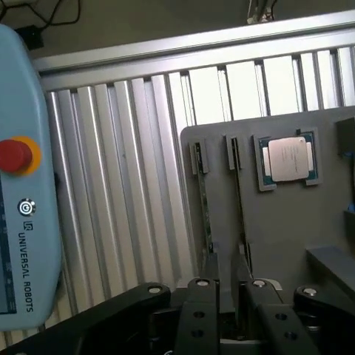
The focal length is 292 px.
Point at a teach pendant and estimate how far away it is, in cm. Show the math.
Position in the image: (1, 186)
Edges: (12, 30), (12, 329)
Span in pixels = 329 − 30 = 299 px
Actual span ≈ 29.1 cm
Depth = focal length × actual span ÷ span in pixels = 292 × 29.1 ÷ 299 = 28.4 cm
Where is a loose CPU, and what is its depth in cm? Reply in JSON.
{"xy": [288, 159], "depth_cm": 29.0}
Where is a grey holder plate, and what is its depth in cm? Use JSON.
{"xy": [281, 244], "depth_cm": 30.8}
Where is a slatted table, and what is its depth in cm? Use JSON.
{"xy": [133, 186], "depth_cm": 31.8}
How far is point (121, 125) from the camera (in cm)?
31.5
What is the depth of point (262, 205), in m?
0.307
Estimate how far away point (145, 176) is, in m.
0.318
